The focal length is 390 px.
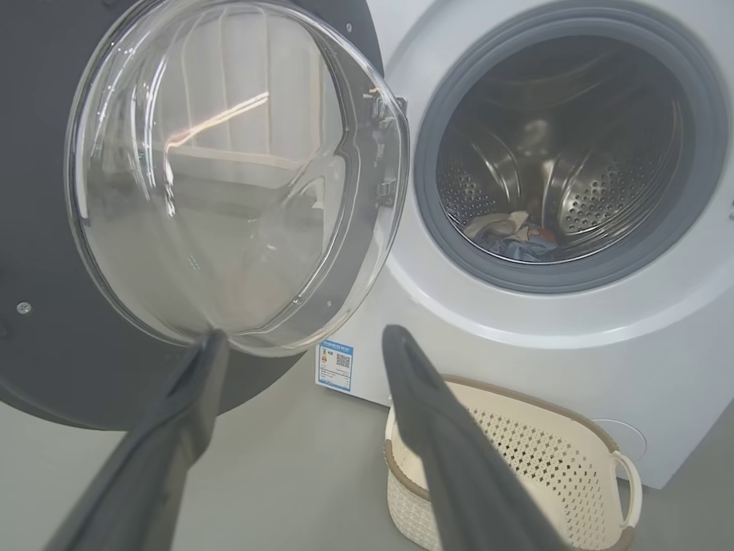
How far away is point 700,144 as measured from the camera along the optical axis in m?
0.422

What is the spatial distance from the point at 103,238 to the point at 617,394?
623 millimetres

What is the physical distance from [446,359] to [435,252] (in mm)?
172

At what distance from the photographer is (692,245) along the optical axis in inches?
18.52

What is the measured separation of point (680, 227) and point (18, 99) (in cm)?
59.0

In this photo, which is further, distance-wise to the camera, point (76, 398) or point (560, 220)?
point (560, 220)

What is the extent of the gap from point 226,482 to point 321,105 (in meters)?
0.551

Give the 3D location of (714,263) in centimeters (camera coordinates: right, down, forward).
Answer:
(38.2, -1.3, 47.0)

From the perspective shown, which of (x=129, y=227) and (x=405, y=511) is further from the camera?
(x=405, y=511)

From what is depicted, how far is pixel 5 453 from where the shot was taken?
1.786 feet

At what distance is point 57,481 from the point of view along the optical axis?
0.523 metres

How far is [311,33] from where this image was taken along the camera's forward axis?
0.952 ft

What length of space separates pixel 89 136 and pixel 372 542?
1.867 feet

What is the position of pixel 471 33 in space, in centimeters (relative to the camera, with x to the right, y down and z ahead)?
(11.0, -25.5, 42.1)

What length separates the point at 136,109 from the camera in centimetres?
20.9

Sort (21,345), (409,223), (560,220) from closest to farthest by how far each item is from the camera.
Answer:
(21,345) → (409,223) → (560,220)

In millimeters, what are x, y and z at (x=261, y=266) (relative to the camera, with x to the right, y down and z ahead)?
(-89, -7, 322)

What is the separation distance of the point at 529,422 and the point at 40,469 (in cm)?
74.5

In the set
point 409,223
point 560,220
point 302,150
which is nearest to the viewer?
point 302,150

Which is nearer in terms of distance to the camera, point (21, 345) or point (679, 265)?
point (21, 345)

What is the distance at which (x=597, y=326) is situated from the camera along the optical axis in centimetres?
54.3

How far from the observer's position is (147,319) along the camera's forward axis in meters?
0.251

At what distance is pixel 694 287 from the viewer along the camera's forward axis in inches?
19.17
